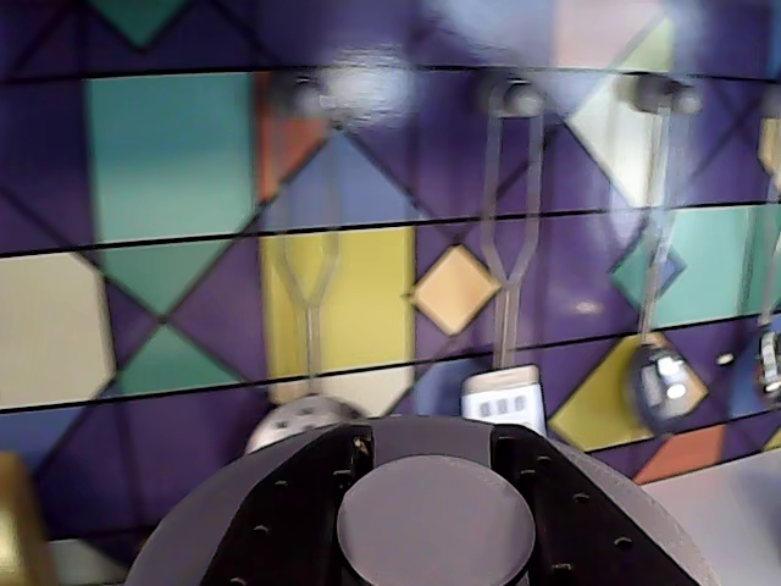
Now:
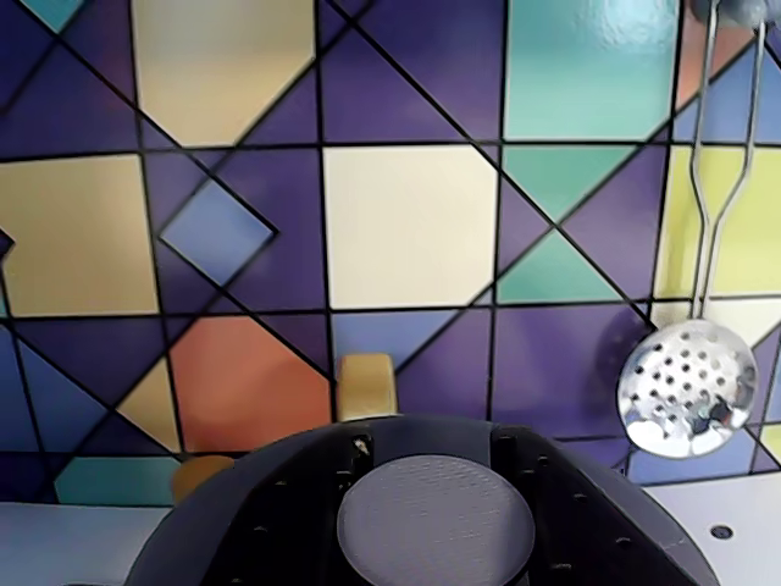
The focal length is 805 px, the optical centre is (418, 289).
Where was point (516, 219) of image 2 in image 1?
[127, 315]
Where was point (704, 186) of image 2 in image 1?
[300, 270]
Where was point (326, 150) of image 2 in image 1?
out of view
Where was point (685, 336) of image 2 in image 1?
[305, 412]
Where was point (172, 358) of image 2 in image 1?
out of view
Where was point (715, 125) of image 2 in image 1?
[303, 213]
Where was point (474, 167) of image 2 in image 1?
[73, 272]
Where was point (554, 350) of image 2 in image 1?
[186, 436]
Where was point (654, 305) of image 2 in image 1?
[271, 386]
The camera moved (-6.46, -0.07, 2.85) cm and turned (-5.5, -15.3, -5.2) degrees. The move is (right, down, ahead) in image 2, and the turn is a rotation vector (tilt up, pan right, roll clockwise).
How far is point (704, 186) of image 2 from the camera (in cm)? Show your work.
Same point in image 1: (300, 270)
Lens distortion: small
Without the rotation = (300, 270) rotated by (5.5, 15.3, 5.2) degrees = (522, 191)
Shift in x = 522 − 704 = -182 px
Pixels from centre = 522 − 418 = 104 px
Depth = (focal length × move right − pixels from centre × move ahead) / shift = (805 × (-6.46) − 104 × 2.85) / (-182) = (-5200.3 − 296.4) / (-182) = -5496.7 / (-182) = 30.2 cm
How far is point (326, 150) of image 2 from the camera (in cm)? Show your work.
Same point in image 1: out of view, so can't triangulate
Depth by eye ≈ 28.5 cm
